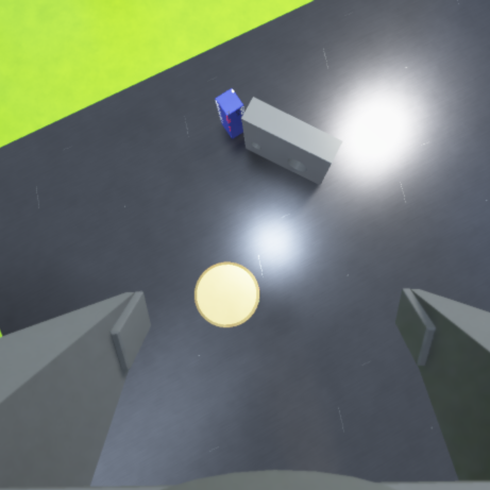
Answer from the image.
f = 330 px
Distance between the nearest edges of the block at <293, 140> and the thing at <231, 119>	1cm
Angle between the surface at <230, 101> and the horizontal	0 deg
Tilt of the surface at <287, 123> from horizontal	0 deg
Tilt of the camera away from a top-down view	9 deg
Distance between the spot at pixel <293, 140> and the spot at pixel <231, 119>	10cm
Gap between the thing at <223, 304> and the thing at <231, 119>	18cm
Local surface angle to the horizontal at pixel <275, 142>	90 deg
